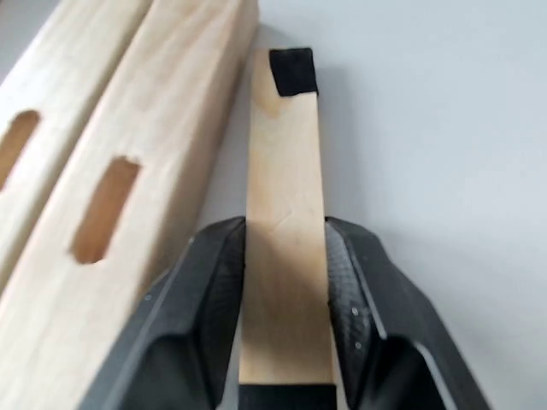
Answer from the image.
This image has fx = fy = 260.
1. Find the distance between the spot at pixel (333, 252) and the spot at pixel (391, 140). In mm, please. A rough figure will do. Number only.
64
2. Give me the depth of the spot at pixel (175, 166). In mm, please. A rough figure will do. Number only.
89
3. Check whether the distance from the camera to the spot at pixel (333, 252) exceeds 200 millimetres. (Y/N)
N
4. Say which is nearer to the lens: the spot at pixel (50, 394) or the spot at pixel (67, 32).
spot at pixel (50, 394)
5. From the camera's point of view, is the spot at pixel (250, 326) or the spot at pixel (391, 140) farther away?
spot at pixel (391, 140)
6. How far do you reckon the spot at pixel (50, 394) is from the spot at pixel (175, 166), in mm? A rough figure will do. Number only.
73
